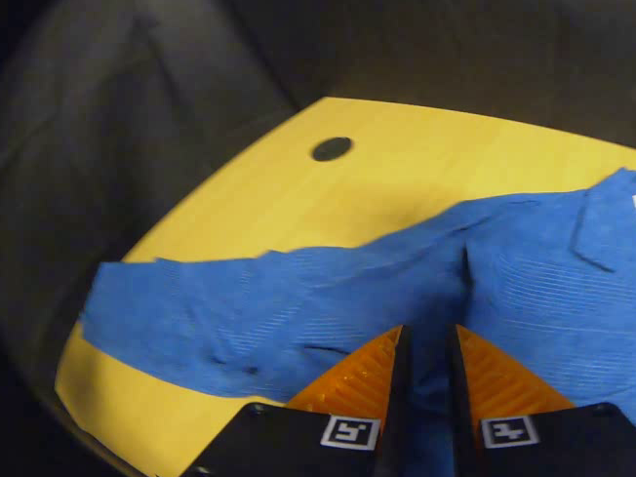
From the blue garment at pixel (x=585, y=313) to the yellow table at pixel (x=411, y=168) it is 240 millimetres.
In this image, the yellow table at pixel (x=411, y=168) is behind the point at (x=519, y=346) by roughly 163 millimetres.
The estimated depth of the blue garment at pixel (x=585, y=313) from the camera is 143 millimetres.
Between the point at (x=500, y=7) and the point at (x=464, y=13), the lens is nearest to the point at (x=500, y=7).
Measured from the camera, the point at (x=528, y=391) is 73 millimetres away.
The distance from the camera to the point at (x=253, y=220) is 350 millimetres.
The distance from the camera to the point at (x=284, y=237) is 312 millimetres.
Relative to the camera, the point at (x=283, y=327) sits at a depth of 237 millimetres.
